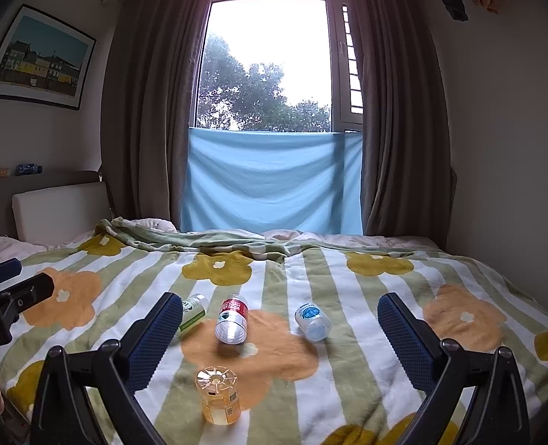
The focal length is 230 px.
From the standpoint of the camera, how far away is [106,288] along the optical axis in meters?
0.537

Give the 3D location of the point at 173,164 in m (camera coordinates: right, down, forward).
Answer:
(-0.543, -0.319, 1.150)

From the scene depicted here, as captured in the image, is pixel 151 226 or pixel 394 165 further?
pixel 394 165

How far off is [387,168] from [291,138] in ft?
1.849

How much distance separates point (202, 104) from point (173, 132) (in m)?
0.304

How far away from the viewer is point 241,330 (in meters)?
0.419

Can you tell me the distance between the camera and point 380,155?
111.0 cm

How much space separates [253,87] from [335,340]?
1.369 metres

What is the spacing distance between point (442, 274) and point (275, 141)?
3.540 ft

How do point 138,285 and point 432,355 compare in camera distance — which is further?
point 138,285

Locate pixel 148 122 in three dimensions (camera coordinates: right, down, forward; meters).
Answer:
(-0.671, -0.539, 1.022)

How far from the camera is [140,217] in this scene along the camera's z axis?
1.148 metres

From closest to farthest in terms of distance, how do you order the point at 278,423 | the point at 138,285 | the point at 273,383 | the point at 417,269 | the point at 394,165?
1. the point at 278,423
2. the point at 273,383
3. the point at 138,285
4. the point at 417,269
5. the point at 394,165

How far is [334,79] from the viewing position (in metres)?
1.206

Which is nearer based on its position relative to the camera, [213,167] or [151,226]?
[151,226]

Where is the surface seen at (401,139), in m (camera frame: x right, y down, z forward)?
(0.690, -0.458, 1.069)

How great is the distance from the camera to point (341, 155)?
1.293 meters

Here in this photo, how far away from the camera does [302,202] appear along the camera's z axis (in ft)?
4.408

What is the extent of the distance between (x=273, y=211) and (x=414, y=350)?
1285 mm

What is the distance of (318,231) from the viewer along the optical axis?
1.374 metres

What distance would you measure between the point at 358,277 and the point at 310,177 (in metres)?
0.791

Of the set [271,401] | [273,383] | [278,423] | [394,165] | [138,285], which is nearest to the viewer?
[278,423]

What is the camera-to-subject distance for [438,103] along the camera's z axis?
980mm
